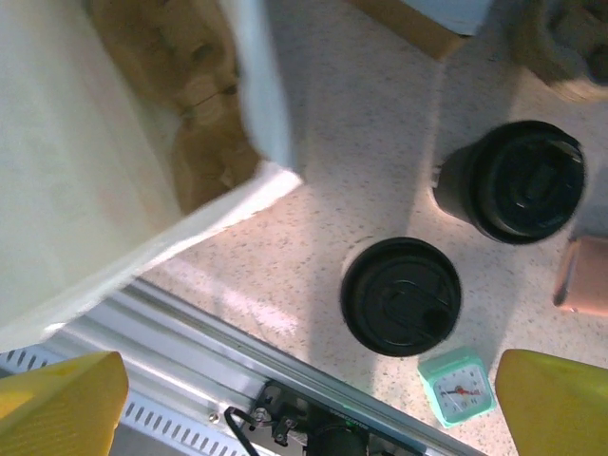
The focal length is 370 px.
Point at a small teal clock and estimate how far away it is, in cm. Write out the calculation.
Pixel: (454, 377)
Opposite edges: (445, 353), (470, 418)
Apparent size = √((470 − 445)² + (418 − 353)²) = 70 px
Real size ≈ 6.7 cm
Depth = focal length × real size ÷ apparent size = 370 × 6.7 ÷ 70 = 35.4 cm
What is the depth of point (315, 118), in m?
0.358
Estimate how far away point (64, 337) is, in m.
0.376
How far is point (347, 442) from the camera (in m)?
0.361
